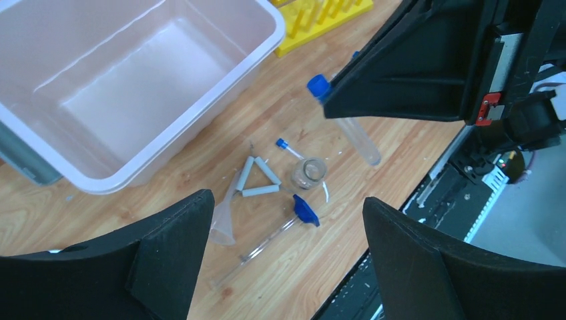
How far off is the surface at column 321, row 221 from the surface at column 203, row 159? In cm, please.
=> 20.5
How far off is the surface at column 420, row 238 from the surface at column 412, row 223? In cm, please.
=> 1.6
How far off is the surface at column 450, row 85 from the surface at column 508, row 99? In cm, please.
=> 2.9
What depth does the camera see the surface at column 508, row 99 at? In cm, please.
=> 14.2
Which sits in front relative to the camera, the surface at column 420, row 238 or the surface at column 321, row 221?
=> surface at column 420, row 238
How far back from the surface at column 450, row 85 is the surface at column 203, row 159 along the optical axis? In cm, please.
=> 27.2
